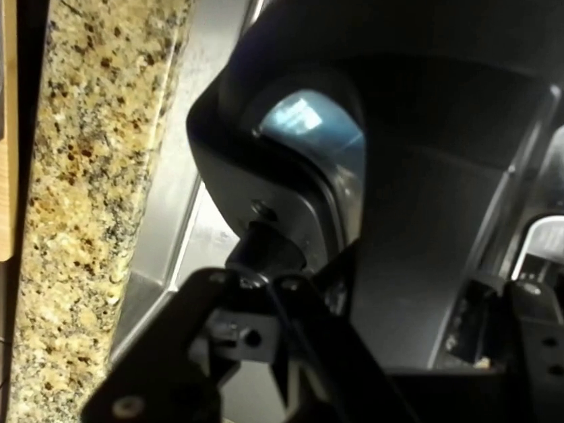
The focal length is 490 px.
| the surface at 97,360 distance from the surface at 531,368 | 443mm |
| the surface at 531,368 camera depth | 89mm |
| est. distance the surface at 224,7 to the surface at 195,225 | 262mm |
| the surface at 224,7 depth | 355mm |
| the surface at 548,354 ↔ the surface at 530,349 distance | 3mm |
